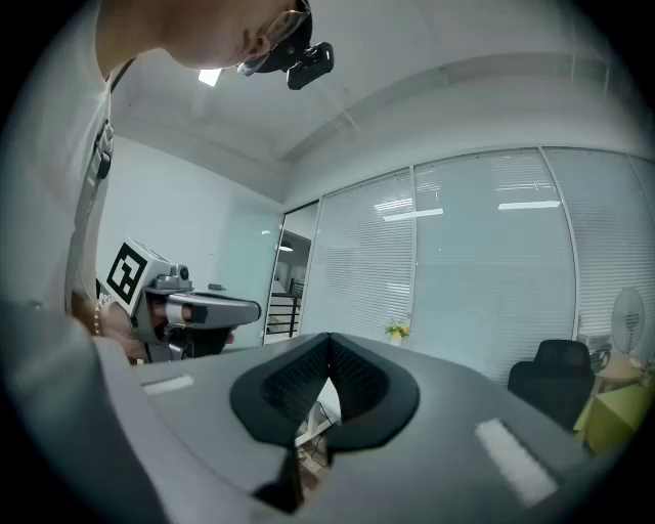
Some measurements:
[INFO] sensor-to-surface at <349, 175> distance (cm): 160
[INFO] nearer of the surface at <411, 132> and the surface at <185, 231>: surface at <411, 132>
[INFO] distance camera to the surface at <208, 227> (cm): 175
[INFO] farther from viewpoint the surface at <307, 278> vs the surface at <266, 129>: surface at <266, 129>
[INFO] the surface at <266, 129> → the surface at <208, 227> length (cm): 188
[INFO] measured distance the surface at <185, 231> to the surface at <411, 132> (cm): 283
